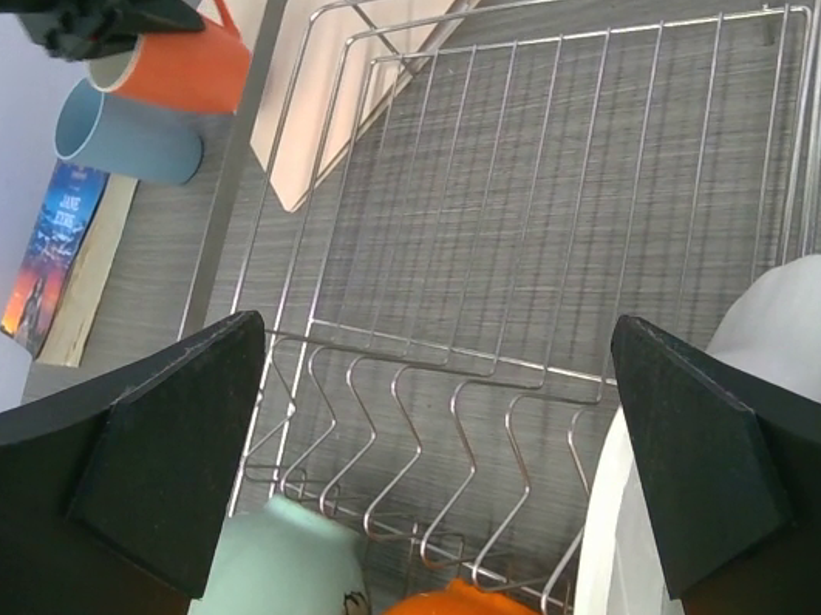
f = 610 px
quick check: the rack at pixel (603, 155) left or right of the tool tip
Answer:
right
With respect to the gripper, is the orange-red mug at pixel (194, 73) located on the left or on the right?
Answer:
left
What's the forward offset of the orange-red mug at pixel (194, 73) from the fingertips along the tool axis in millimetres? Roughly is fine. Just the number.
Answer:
313
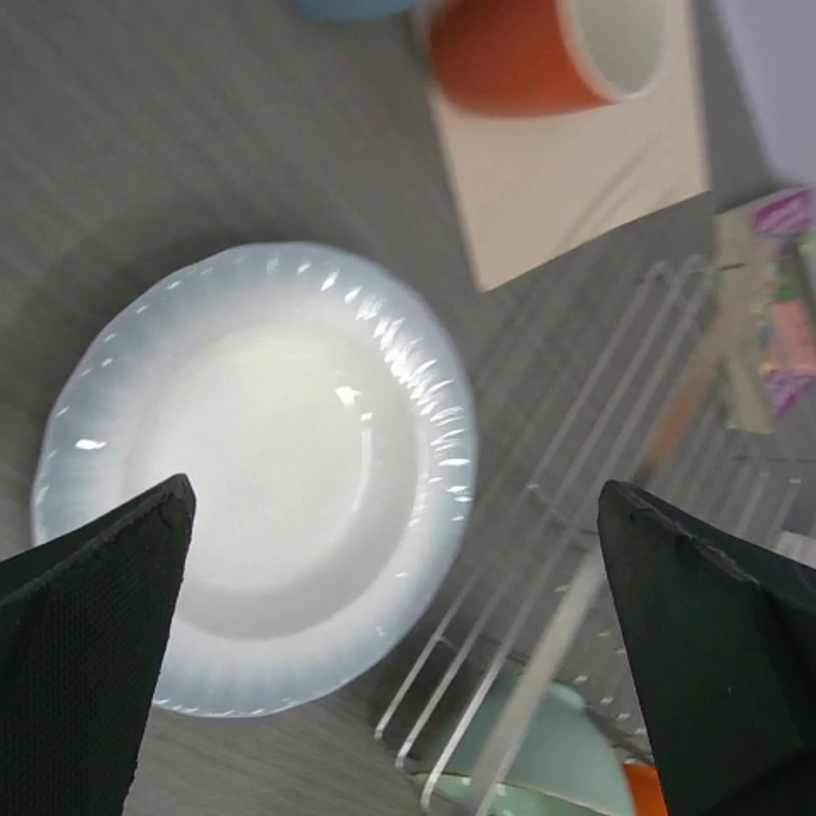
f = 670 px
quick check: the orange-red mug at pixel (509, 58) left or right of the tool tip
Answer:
right
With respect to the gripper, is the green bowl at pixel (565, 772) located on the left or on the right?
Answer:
right
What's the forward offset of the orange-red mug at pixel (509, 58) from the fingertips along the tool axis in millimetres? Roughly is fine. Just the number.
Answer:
233
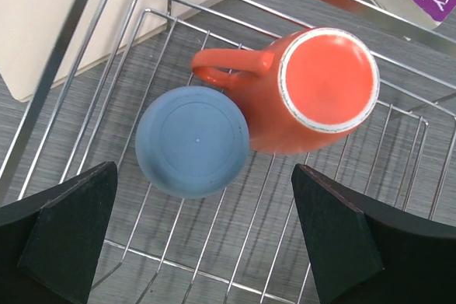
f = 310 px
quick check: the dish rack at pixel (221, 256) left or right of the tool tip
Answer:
right
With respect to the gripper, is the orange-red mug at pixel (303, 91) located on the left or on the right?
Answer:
right
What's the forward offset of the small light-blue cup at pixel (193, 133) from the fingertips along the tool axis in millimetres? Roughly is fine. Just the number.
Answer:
11
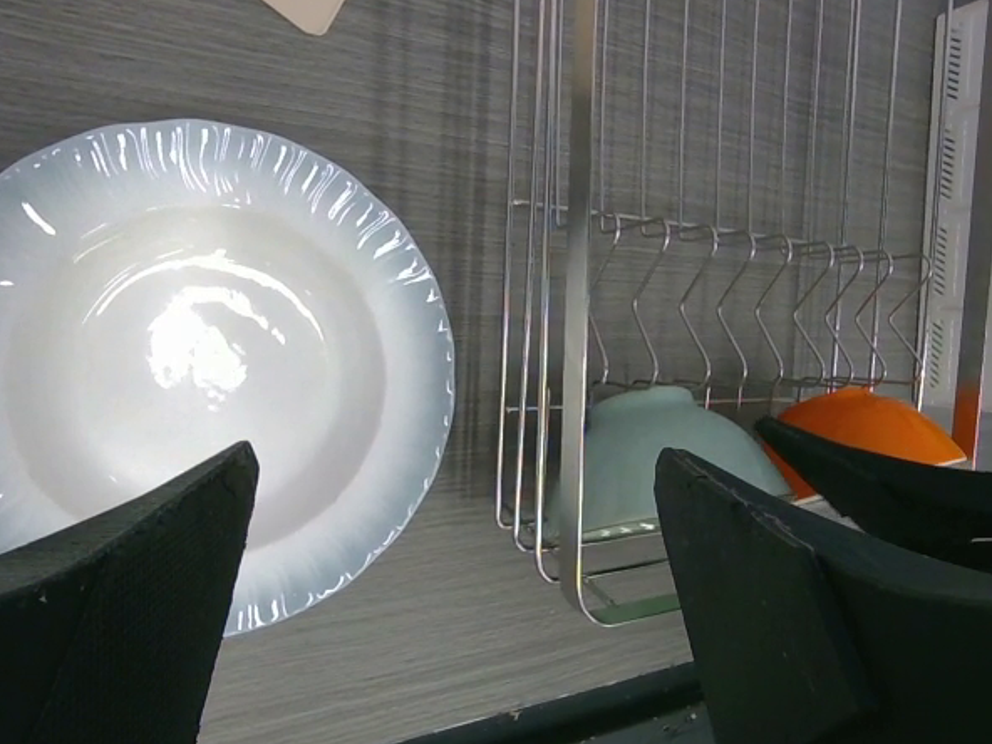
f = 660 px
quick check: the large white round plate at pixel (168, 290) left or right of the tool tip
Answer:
left
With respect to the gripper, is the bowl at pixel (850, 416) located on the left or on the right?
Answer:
right
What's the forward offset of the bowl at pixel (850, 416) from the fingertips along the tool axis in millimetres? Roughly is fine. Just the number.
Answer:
133
